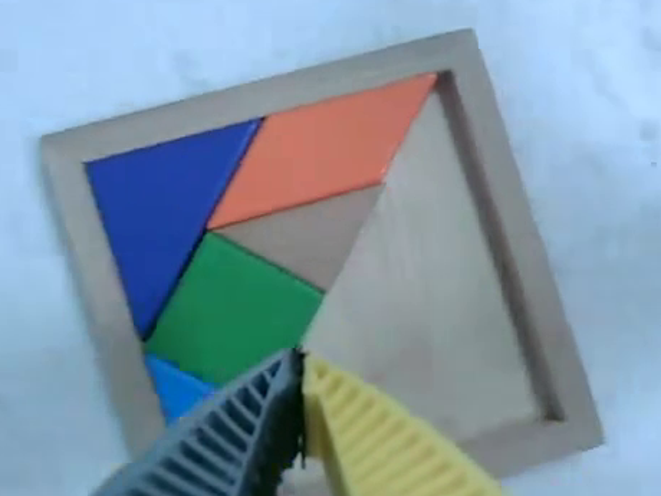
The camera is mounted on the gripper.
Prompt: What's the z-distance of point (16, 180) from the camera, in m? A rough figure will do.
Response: 0.18 m

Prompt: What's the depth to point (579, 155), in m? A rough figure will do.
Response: 0.19 m

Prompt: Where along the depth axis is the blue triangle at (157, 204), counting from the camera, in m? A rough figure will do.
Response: 0.17 m

